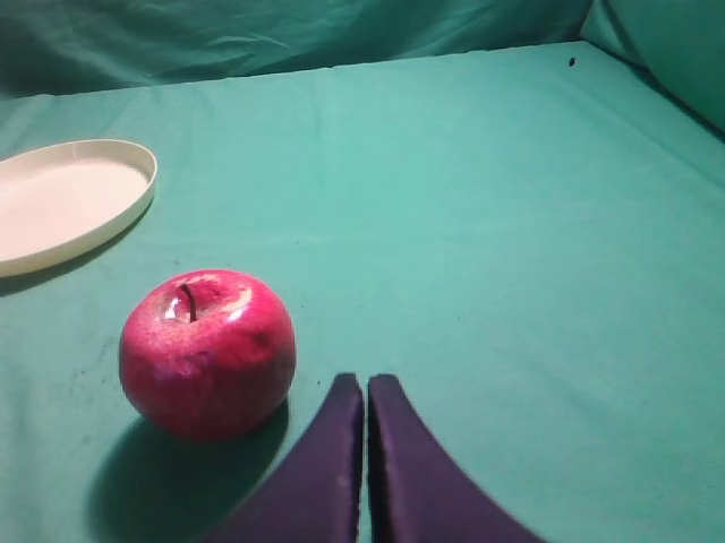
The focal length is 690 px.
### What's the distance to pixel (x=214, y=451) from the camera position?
About 25.2 centimeters from the camera.

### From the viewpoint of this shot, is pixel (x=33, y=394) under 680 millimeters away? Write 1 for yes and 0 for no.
1

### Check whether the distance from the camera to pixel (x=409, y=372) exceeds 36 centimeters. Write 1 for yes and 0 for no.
0

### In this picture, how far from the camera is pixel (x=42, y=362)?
Looks like 29.7 centimeters.

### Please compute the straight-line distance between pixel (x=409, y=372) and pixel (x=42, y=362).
~15.7 centimeters

